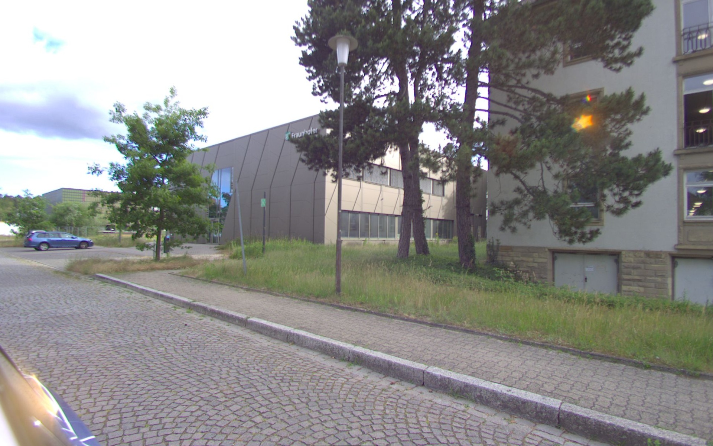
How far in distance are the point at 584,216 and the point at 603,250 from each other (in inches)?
279

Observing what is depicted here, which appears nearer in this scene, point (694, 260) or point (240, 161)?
point (694, 260)

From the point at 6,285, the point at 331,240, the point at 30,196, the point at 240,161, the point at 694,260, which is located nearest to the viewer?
the point at 6,285

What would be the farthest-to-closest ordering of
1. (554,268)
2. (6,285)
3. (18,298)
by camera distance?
(554,268) > (6,285) > (18,298)

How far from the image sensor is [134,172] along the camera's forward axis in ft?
45.6

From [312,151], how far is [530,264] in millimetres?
11438

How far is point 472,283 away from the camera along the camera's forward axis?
945 centimetres

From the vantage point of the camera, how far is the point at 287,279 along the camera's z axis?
31.7 feet

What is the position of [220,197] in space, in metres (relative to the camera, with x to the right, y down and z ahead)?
(-5.57, -0.99, 15.80)

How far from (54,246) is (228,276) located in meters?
27.4

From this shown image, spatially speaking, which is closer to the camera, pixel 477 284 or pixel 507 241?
pixel 477 284

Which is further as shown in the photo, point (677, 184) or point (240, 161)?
point (240, 161)

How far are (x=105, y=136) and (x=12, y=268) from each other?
683cm

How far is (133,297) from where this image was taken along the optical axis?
9040 mm

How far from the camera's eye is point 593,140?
11.0 metres

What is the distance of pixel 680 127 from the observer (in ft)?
45.8

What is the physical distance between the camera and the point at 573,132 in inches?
420

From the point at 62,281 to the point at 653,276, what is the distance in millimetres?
20721

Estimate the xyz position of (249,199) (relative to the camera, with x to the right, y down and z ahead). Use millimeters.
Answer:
(-9024, -1954, 33038)

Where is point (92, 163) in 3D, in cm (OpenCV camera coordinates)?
(-1008, -220, 1444)

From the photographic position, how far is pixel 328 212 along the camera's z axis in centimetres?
2688

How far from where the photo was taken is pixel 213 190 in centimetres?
1562

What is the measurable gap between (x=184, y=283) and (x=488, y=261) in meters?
14.1
